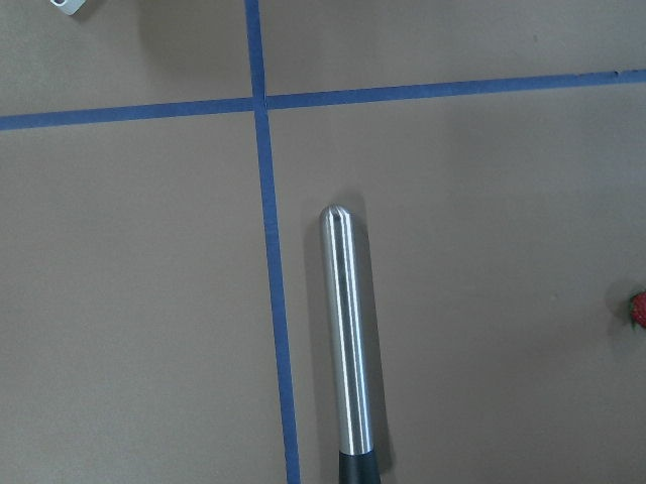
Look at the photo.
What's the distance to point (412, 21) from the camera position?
34 cm, roughly.
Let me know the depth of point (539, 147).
Estimated at 35 cm.
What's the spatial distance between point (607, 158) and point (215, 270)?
Roughly 30 cm in a straight line.
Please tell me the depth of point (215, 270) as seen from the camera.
Roughly 34 cm.
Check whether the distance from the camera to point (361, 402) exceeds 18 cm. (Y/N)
Y.
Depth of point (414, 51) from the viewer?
It's about 34 cm away.
